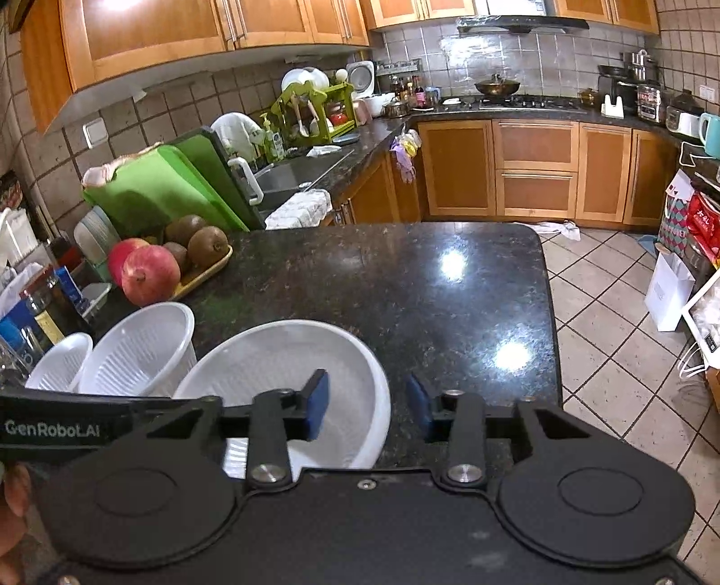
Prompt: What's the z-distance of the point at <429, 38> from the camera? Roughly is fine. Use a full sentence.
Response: The camera sees the point at <429, 38> at a depth of 80 inches.

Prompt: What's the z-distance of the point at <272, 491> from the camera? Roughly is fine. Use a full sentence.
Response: The camera sees the point at <272, 491> at a depth of 2 inches.

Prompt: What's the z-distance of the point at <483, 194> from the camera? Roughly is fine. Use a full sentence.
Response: The camera sees the point at <483, 194> at a depth of 88 inches.

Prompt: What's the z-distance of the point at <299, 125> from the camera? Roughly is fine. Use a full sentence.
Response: The camera sees the point at <299, 125> at a depth of 63 inches.

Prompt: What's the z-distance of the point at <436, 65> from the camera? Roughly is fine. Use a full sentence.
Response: The camera sees the point at <436, 65> at a depth of 85 inches.

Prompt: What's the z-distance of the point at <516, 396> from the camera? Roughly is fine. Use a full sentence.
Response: The camera sees the point at <516, 396> at a depth of 8 inches.

